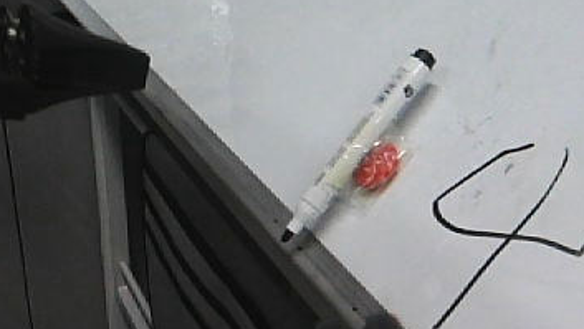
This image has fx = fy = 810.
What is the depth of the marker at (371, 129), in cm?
45.3
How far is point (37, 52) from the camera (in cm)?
42.8
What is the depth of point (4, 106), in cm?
42.5
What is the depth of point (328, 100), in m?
0.512
